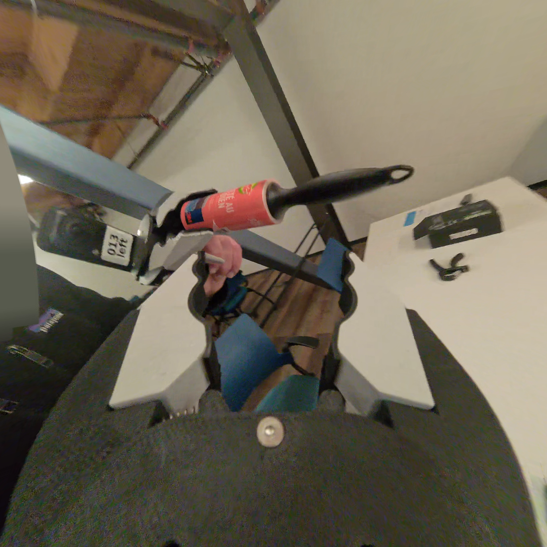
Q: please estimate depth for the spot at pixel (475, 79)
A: 2002 mm.
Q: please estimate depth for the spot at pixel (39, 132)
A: 792 mm.
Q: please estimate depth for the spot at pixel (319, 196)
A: 129 mm.
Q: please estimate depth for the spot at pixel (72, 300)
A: 321 mm.
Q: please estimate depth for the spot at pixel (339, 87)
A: 2414 mm.
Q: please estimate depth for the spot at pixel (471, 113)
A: 2125 mm.
